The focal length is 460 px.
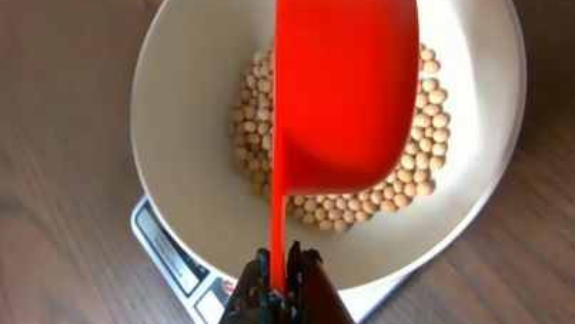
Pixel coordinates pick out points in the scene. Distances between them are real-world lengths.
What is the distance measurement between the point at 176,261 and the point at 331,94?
0.784 ft

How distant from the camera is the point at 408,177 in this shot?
0.22 m

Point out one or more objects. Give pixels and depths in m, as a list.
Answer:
- bowl (174,76): 0.232 m
- beans (433,156): 0.222 m
- scoop (344,62): 0.092 m

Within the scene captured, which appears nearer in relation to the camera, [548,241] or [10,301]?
[548,241]

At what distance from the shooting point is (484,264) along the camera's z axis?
246 millimetres

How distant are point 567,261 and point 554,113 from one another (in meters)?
0.07

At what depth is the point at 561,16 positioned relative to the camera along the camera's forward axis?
9.68 inches

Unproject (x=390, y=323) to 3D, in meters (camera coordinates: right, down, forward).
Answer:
(0.056, 0.087, 0.261)

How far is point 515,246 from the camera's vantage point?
0.793ft

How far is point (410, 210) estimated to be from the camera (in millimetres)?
220

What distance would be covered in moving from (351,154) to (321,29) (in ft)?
0.09

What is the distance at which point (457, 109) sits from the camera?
0.715ft

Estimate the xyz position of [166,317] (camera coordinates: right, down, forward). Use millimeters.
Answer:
(-82, 105, 318)

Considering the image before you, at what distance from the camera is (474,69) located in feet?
0.63

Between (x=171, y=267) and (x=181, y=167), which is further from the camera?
(x=171, y=267)

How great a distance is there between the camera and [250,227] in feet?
0.75

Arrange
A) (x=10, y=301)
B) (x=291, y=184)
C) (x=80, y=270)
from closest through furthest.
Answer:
1. (x=291, y=184)
2. (x=80, y=270)
3. (x=10, y=301)

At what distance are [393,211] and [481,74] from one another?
0.08 m
